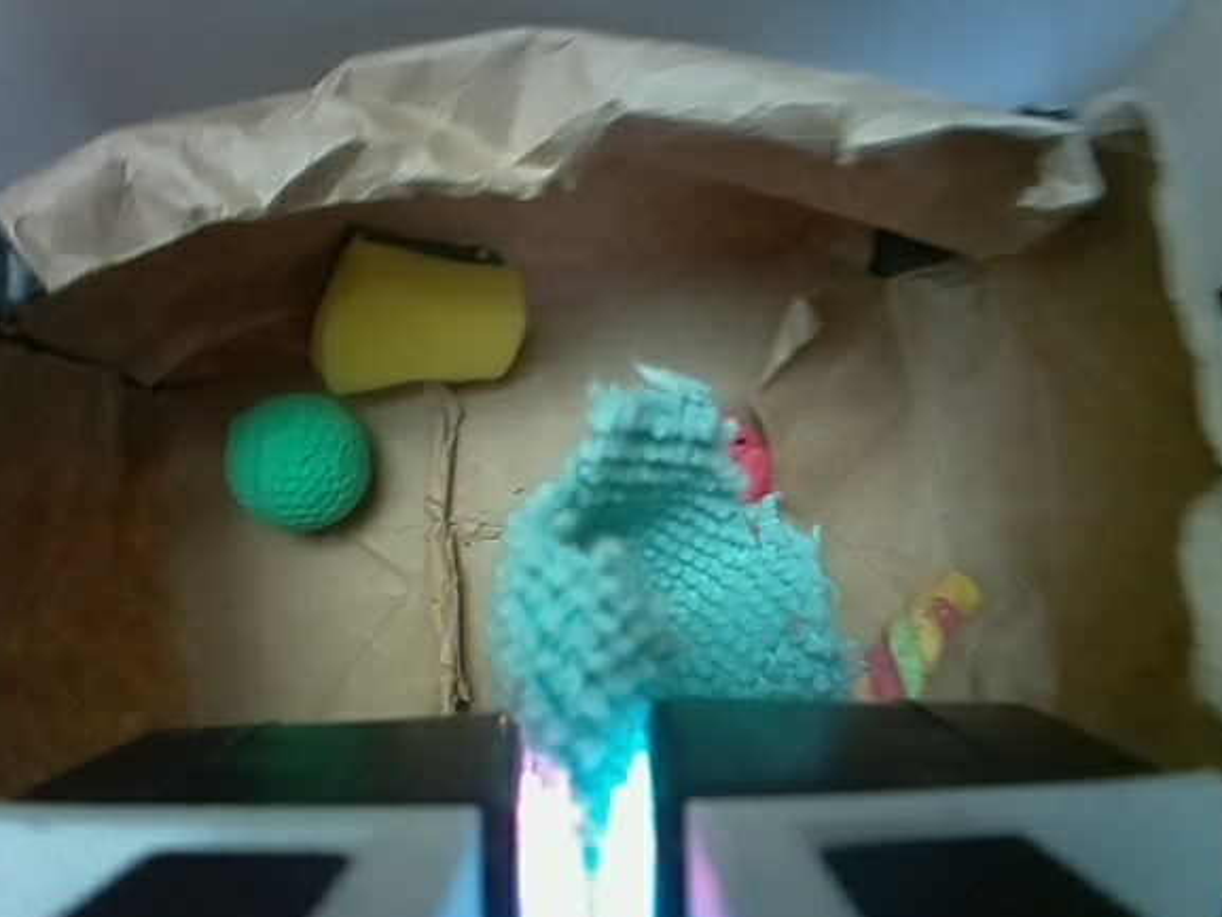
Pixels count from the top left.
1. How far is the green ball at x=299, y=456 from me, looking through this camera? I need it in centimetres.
Estimated at 20.2 centimetres.
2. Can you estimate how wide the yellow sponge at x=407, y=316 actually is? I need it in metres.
That'd be about 0.037 metres.
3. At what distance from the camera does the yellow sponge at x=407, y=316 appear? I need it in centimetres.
20.0 centimetres, roughly.
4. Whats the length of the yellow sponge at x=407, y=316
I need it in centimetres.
Best guess, 5.9 centimetres.
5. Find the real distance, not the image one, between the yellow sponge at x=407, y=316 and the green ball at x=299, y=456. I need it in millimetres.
I'd say 51 millimetres.
